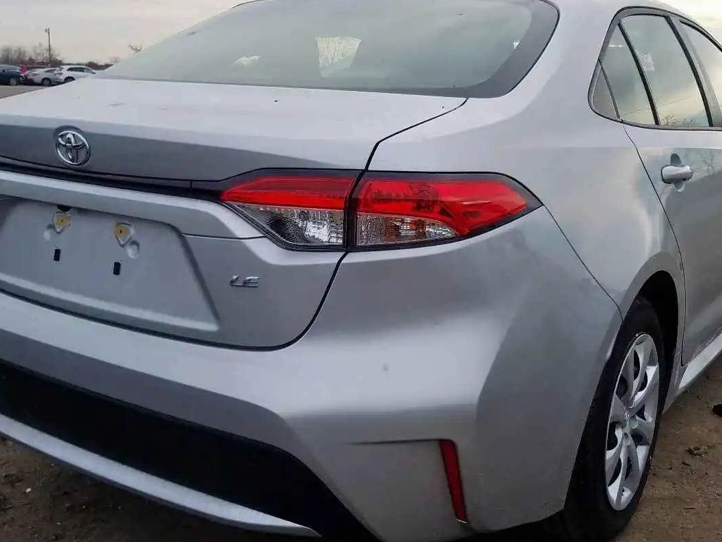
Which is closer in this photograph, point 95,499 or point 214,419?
point 214,419

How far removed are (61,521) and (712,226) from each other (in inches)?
90.5

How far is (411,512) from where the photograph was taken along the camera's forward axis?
1.87 meters

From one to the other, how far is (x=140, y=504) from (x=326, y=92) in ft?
4.85

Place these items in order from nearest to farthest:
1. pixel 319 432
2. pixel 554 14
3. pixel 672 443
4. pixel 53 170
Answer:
pixel 319 432 → pixel 53 170 → pixel 554 14 → pixel 672 443

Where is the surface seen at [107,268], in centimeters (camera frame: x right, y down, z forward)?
(-58, -1, 200)

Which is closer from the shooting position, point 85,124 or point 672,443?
point 85,124

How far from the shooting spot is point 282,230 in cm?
178

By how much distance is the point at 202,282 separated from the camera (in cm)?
184

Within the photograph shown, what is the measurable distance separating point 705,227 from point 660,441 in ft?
2.87

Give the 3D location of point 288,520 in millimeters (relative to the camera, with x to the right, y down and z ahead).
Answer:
(-153, 525, 1858)

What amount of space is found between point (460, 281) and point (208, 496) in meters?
0.72

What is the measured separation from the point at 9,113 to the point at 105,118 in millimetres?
358

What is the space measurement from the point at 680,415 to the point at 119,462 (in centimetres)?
235

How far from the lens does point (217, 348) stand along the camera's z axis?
1843mm

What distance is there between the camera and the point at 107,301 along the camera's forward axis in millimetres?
1997

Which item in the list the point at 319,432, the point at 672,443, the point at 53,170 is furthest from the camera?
the point at 672,443

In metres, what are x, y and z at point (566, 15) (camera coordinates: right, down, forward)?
(0.59, -0.73, 2.48)

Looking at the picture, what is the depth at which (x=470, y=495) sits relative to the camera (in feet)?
6.20

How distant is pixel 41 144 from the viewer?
209 centimetres

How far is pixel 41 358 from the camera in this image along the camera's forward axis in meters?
2.08

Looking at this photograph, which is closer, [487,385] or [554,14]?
[487,385]

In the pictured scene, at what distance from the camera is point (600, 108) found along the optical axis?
2.35m
